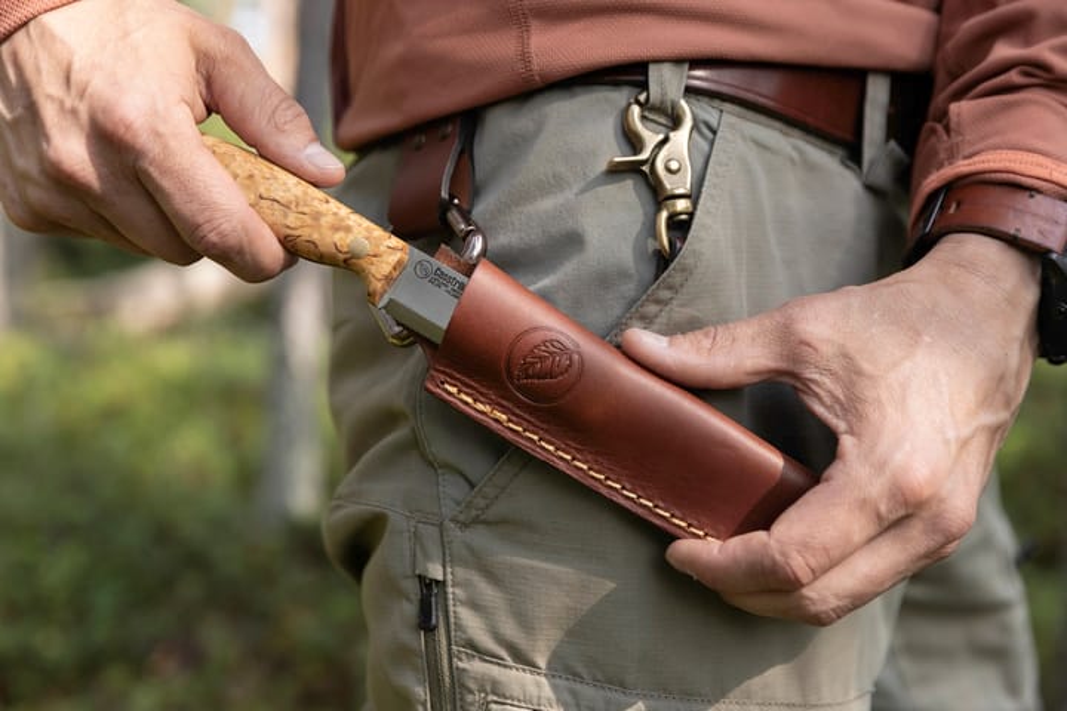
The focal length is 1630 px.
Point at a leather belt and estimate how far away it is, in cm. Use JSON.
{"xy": [706, 79], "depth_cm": 52.3}
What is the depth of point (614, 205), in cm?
51.9
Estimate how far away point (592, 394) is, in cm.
51.5
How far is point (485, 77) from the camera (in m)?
0.52
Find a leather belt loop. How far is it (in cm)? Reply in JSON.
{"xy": [431, 175], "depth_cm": 53.3}
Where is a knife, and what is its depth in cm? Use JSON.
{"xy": [538, 382], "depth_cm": 51.4}
